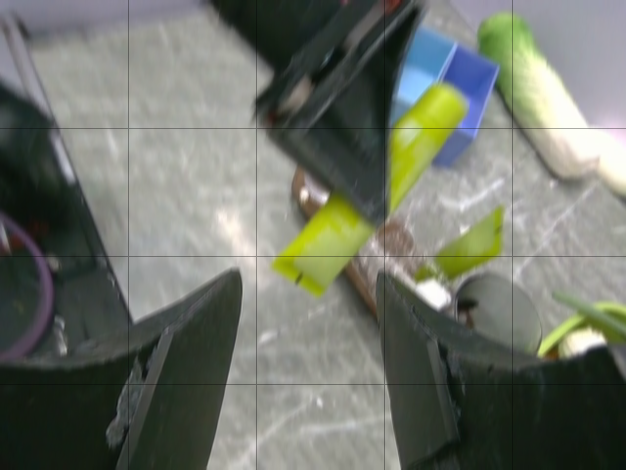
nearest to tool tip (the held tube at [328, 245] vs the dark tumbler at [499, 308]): The held tube
